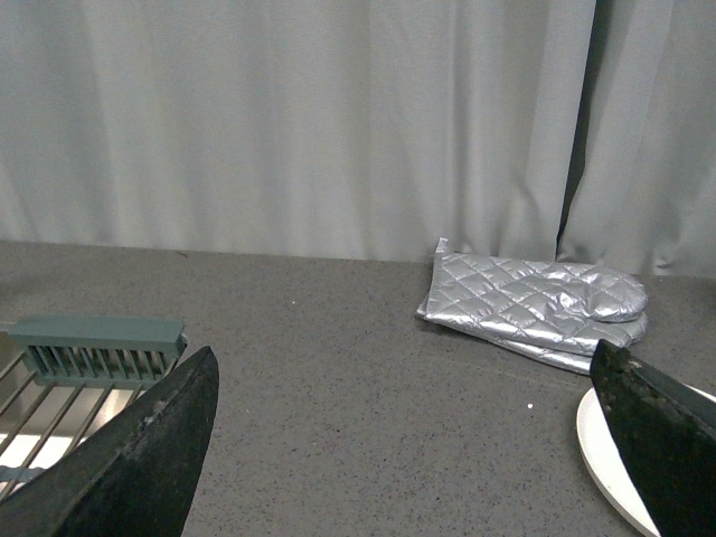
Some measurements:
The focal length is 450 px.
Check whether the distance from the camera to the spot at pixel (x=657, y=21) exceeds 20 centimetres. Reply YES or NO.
YES

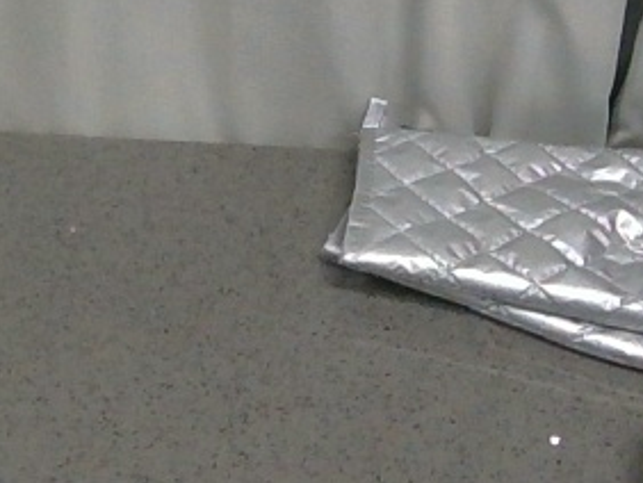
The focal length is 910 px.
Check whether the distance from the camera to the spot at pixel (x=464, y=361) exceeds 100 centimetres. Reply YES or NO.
NO

